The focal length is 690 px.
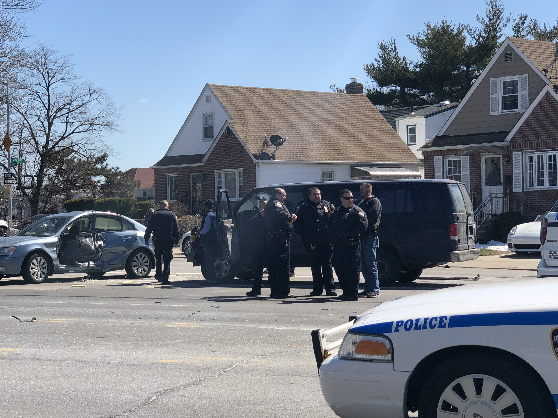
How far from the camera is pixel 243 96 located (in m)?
36.1

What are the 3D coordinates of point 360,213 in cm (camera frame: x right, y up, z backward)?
(128, -7, -1075)

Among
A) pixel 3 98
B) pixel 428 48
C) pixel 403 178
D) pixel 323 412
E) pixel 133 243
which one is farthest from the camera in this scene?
pixel 428 48

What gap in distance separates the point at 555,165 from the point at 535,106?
7.31ft

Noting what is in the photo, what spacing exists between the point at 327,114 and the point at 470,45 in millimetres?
22650

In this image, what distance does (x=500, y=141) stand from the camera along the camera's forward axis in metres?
25.9

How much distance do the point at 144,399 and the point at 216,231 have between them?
8.29 m

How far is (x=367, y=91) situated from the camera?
6159 cm

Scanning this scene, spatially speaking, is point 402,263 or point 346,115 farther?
point 346,115

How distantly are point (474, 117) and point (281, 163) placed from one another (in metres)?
9.22

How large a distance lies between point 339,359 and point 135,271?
12650mm

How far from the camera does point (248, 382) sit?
6027mm

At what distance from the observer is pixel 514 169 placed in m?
25.2

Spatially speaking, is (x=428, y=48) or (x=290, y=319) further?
(x=428, y=48)

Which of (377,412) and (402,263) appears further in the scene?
(402,263)

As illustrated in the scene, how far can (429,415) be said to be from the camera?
3.94m

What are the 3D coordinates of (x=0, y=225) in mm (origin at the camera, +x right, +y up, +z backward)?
(-12290, -724, -30297)

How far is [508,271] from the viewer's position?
16.0m

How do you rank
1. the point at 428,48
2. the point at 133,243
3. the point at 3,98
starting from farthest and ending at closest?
the point at 428,48
the point at 3,98
the point at 133,243

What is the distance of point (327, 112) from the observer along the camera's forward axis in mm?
37281

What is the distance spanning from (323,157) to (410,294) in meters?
21.8

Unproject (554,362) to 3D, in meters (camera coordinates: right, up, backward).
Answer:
(1.47, -0.82, -3.66)

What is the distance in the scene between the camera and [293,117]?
35812 millimetres
